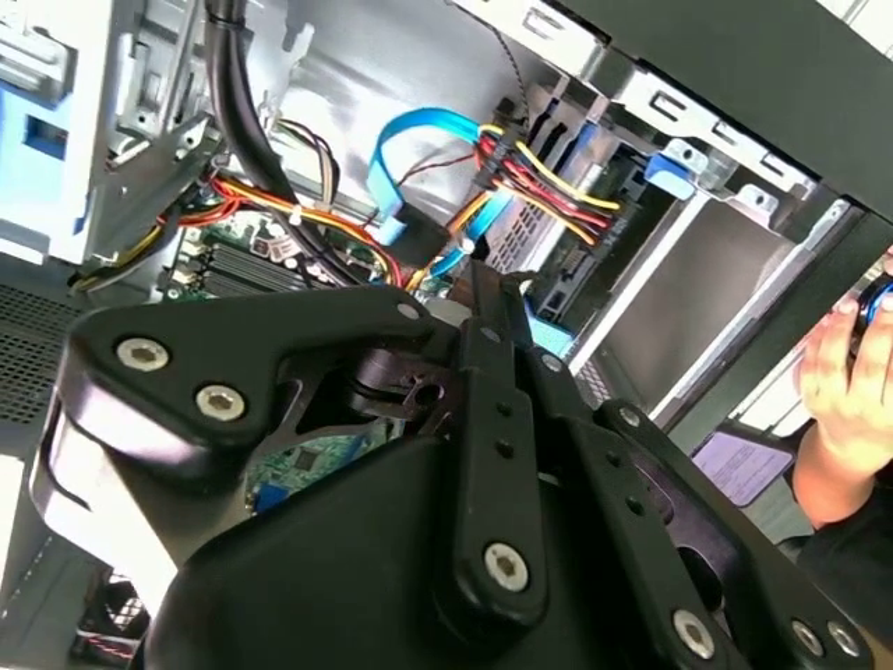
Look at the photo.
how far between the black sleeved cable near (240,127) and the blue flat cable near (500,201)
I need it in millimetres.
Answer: Straight line: 124 mm.
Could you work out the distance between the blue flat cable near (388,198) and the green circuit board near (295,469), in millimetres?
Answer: They're about 335 mm apart.
